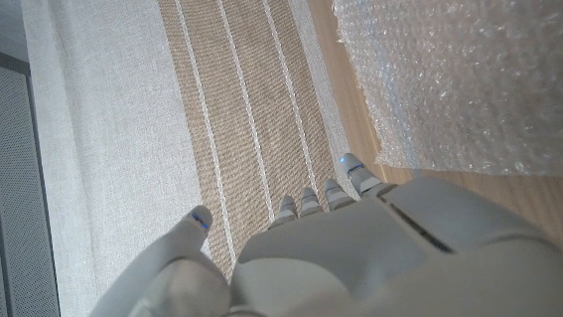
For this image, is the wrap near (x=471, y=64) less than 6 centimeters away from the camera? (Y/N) N.
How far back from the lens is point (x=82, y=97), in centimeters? 58.1
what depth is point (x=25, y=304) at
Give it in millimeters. 926
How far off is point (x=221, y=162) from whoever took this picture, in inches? 20.8
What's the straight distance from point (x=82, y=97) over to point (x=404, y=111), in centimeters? 77.2
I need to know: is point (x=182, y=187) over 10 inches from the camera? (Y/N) Y.
